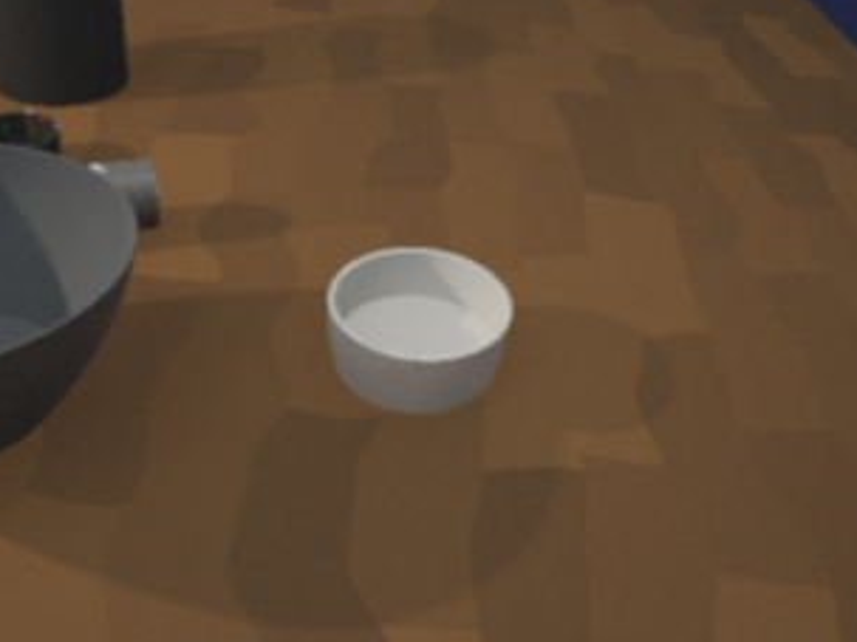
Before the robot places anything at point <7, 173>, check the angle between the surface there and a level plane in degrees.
around 75 degrees
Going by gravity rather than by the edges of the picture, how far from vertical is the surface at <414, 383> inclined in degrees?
around 5 degrees
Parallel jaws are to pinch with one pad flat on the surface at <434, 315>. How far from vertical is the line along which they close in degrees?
around 1 degree
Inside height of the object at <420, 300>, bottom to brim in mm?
around 23 mm
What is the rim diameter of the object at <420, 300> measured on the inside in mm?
around 70 mm
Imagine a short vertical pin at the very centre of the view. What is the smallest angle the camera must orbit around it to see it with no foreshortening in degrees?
around 38 degrees
